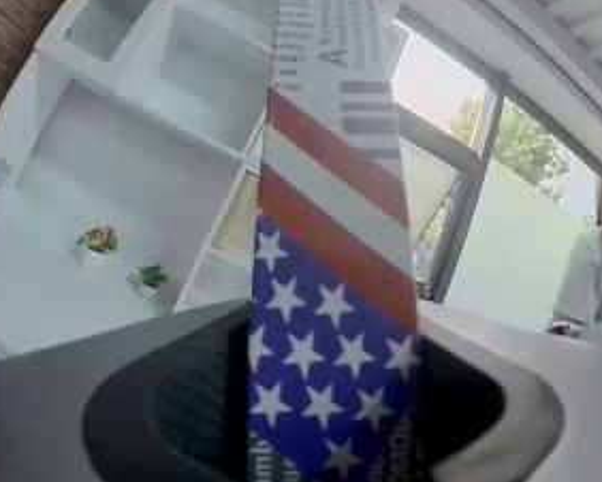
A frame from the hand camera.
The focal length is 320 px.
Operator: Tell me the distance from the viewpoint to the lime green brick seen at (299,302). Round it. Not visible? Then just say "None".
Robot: None
Operator: How far back from the lens is the spot at pixel (327,35)? Round it.
Robot: 10 centimeters
Operator: Give the depth of the shelf seen at (165,71) relative to the camera. Round it. Not visible? Then just say "None".
Robot: 95 centimeters
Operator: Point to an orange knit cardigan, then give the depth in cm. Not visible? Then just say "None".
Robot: None
